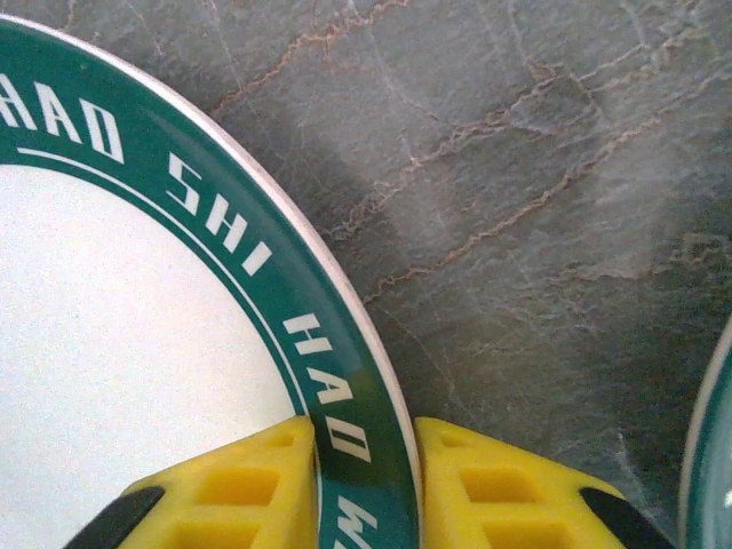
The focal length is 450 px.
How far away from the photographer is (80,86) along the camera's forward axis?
0.268 feet

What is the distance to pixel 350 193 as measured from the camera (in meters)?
0.084

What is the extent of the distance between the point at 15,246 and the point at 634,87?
0.137m

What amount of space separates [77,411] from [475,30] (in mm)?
131

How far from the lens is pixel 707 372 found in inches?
2.97

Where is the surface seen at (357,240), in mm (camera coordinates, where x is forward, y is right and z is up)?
(86, -3, 6)

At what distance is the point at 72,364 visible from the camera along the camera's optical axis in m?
0.115

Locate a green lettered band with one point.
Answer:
(259,236)

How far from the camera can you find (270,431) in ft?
0.267

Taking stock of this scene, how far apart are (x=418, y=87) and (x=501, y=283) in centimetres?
3.7

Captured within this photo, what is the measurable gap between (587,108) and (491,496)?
0.210 ft

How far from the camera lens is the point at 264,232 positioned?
7.8 cm

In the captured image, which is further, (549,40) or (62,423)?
(62,423)

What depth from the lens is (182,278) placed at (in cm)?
9.6

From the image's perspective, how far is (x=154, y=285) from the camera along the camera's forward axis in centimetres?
9.9

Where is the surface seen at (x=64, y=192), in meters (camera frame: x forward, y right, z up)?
(0.100, -0.069, 0.018)

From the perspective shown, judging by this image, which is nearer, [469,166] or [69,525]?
[469,166]

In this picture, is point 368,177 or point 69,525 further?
point 69,525
